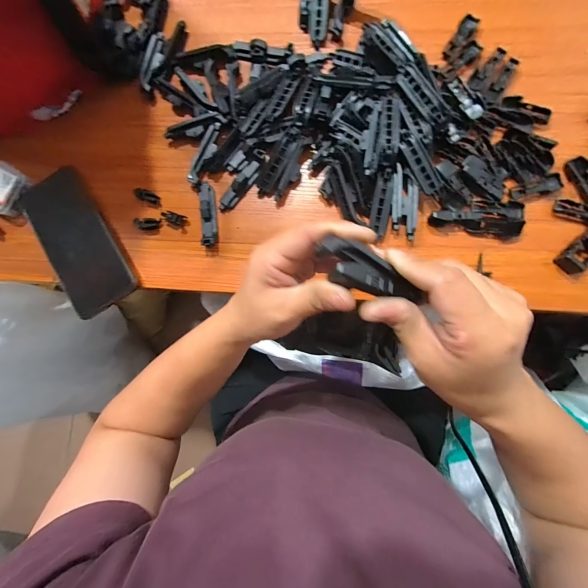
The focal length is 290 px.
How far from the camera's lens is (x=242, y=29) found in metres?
0.360

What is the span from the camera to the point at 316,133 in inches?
12.48

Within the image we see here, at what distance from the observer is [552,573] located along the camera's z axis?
0.687 ft

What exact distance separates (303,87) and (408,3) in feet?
0.539

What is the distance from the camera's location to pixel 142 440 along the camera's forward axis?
0.263m

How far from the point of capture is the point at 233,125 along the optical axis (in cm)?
32.1

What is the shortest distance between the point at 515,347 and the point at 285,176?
0.253 m

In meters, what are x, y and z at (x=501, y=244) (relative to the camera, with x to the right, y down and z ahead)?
(0.212, -0.051, 0.295)

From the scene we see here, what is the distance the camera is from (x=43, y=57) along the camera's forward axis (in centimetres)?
30.7

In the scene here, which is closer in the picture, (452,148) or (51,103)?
(452,148)

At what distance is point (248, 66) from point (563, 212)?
1.230 ft

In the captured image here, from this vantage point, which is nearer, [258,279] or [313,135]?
[258,279]

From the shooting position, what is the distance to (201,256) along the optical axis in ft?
1.072

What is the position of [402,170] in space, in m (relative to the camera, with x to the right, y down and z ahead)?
(0.110, -0.125, 0.294)

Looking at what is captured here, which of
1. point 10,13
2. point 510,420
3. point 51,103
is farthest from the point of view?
point 51,103

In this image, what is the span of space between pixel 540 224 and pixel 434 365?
239 millimetres

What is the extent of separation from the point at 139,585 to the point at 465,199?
381 mm

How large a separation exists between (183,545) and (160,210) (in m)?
0.302

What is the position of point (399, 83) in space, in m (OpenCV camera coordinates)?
(0.105, -0.211, 0.290)

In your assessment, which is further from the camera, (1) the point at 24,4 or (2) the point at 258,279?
(1) the point at 24,4

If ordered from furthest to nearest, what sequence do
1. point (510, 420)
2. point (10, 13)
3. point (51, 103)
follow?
point (51, 103), point (10, 13), point (510, 420)

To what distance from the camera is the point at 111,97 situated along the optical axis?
14.78 inches

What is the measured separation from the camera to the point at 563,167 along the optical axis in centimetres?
29.7
